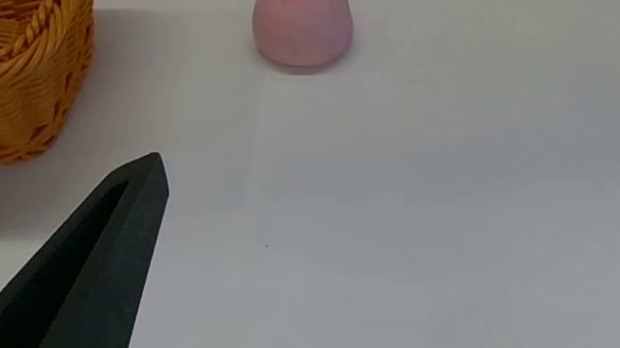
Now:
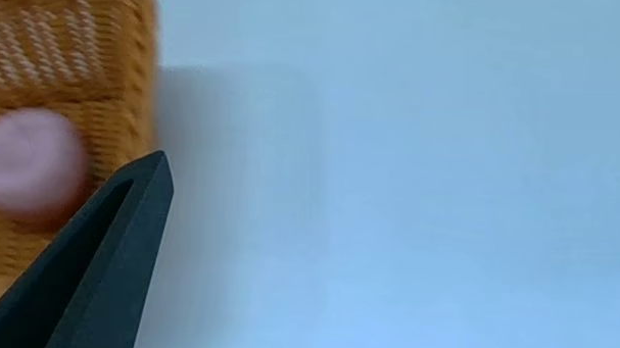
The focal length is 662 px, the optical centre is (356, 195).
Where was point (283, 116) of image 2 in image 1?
[223, 47]
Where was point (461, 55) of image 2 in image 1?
[401, 13]
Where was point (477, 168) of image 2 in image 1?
[411, 91]
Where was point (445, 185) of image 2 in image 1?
[378, 102]
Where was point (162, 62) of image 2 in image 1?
[112, 6]
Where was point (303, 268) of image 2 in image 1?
[222, 161]
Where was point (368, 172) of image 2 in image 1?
[301, 90]
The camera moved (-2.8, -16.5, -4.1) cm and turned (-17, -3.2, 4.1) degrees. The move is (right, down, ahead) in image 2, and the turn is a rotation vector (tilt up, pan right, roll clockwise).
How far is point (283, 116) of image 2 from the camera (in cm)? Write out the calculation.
Same point in image 1: (223, 47)
Lens distortion: small
With the camera's turn undone = (223, 47) rotated by (17, 3.2, -4.1) degrees = (229, -168)
Parallax in y = -168 - 116 = -284 px
Pixels from centre = -168 - 195 = -363 px
Depth = (focal length × move down - pixels from centre × move ahead) / parallax = (662 × (-16.5) - (-363) × (-4.1)) / (-284) = (-10923 - 1488.3) / (-284) = -12411.3 / (-284) = 43.7 cm
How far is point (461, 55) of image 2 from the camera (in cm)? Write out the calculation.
Same point in image 1: (401, 13)
Lens distortion: small
With the camera's turn undone = (401, 13) rotated by (17, 3.2, -4.1) degrees = (425, -231)
Parallax in y = -231 - 55 = -286 px
Pixels from centre = -231 - 195 = -426 px
Depth = (focal length × move down - pixels from centre × move ahead) / parallax = (662 × (-16.5) - (-426) × (-4.1)) / (-286) = (-10923 - 1746.6) / (-286) = -12669.6 / (-286) = 44.3 cm
